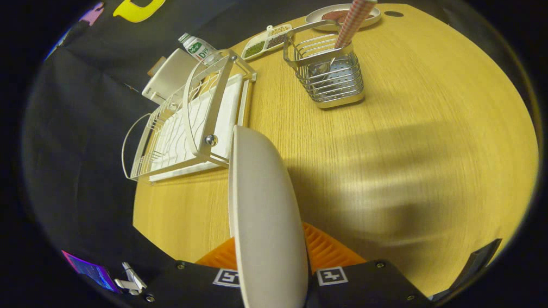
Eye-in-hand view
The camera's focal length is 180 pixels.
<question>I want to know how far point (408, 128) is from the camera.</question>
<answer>6.1 inches</answer>
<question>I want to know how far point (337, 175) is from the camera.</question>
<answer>7.3 inches</answer>
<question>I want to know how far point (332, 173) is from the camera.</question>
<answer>7.4 inches</answer>
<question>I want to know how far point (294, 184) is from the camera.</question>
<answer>8.3 inches</answer>
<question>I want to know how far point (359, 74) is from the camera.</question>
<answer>6.5 inches</answer>
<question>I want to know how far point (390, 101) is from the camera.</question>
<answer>7.0 inches</answer>
